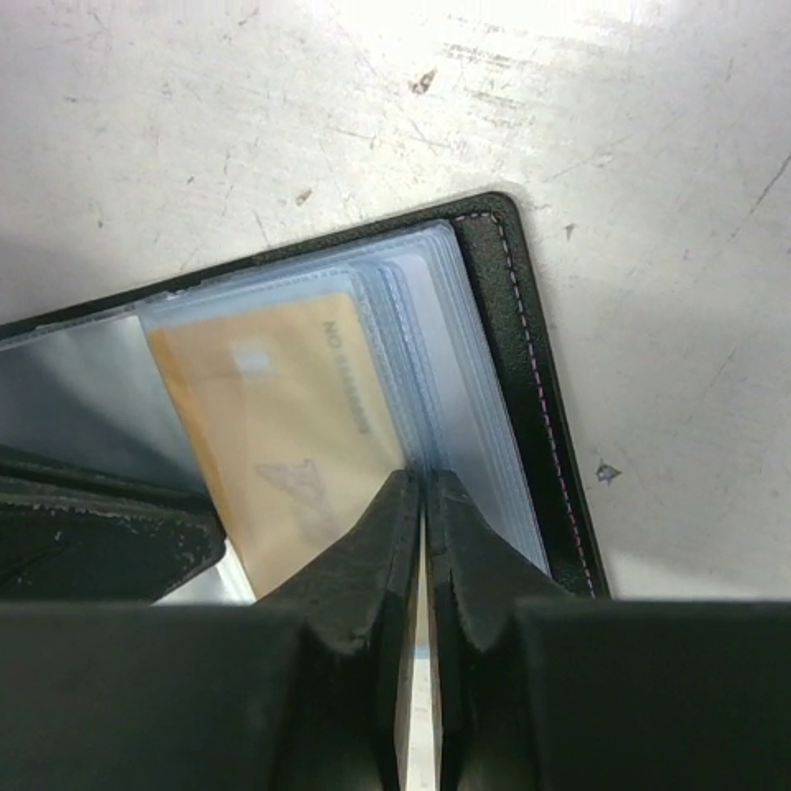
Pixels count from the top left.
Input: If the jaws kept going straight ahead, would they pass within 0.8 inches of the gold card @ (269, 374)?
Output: No.
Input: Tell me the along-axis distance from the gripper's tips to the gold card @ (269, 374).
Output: 2.2 centimeters.
